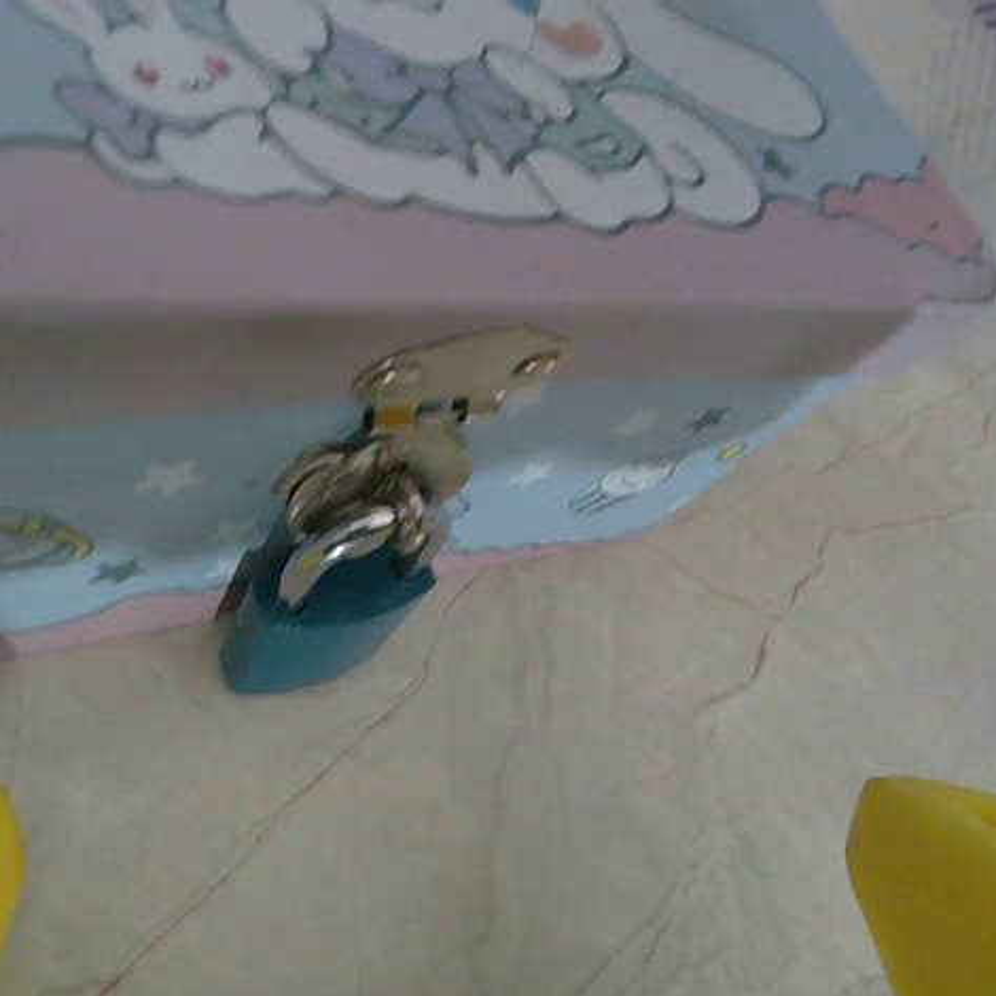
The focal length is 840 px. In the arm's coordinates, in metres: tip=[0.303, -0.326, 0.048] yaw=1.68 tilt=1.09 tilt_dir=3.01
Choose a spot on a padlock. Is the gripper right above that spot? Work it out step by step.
Padlock: pixel (329, 617)
Spot straight below the gripper: (349, 868)
Gap right in the picture ≈ -0.012 m
Gap up in the picture ≈ 0.025 m
Picture right, in the arm's axes = (cos(yaw), sin(yaw)) = (cos(1.68), sin(1.68)) = (-0.109, 0.994)
Picture up, in the arm's axes = (-sin(yaw), cos(yaw)) = (-0.994, -0.109)
Move = gap right × picture right + gap up × picture up = -0.012 × (-0.109, 0.994) + 0.025 × (-0.994, -0.109) = (-0.024, -0.015) m
New position = tip + move = (0.303, -0.326) + (-0.024, -0.015) = (0.279, -0.341) m
Length of the move = √((-0.024)² + (-0.015)²) = 0.028 m
Lined up (within 0.02 m)? 0.028 ≥ 0.02, so no
